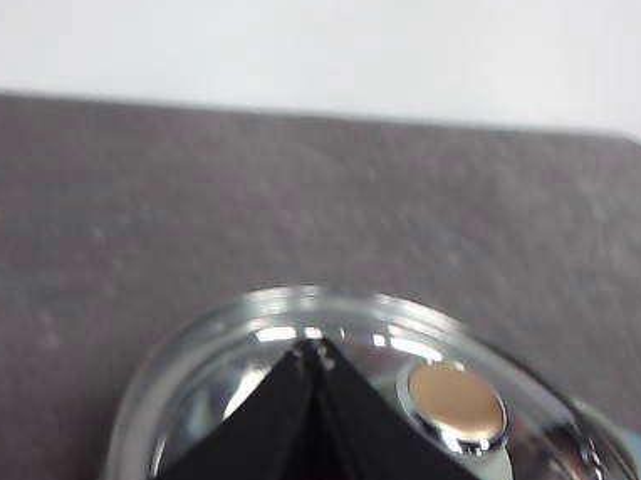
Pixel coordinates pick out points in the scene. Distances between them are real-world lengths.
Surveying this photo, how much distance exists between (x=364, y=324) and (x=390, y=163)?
51.1cm

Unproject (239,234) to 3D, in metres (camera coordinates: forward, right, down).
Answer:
(0.679, -0.073, -0.005)

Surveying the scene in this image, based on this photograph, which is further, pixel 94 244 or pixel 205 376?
pixel 94 244

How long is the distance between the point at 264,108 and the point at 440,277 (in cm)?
31.9

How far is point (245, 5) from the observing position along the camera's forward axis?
80.4 cm

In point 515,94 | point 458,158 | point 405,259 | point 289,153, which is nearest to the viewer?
point 405,259

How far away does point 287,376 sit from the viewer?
0.114 metres

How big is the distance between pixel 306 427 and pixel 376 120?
2.951 feet

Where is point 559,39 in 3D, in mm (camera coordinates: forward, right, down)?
(1030, 324, -272)

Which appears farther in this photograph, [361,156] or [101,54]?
[361,156]

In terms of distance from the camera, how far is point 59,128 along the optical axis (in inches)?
28.60

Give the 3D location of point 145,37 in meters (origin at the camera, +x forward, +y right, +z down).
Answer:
(0.780, -0.181, -0.209)

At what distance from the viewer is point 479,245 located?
0.799 m

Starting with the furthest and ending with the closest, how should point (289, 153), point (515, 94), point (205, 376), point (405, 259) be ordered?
1. point (515, 94)
2. point (289, 153)
3. point (405, 259)
4. point (205, 376)

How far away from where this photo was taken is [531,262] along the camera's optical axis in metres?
0.803

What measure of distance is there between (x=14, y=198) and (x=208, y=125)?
0.263 meters

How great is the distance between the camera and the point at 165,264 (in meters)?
0.611

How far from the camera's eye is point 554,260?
0.822m

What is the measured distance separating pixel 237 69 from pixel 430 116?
0.306 meters

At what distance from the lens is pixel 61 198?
25.12 inches

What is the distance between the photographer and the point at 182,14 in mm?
779

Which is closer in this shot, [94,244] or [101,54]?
[94,244]
